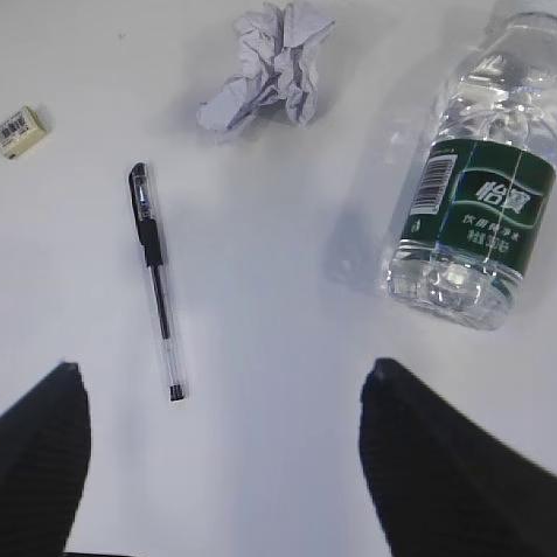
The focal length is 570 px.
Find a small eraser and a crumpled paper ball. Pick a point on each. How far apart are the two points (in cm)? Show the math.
Small eraser: pixel (15, 130), depth ~ 39.2 cm
Crumpled paper ball: pixel (271, 68), depth ~ 32.1 cm
Difference across the image ~ 17.0 cm
Depth difference = 39.2 - 32.1 = 7.1 cm
Distance = sqrt(difference across the image**2 + depth difference**2) = sqrt(17.0**2 + 7.1**2) = 18.4 cm
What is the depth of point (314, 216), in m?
0.34
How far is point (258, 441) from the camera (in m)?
0.33
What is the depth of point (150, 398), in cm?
35.1
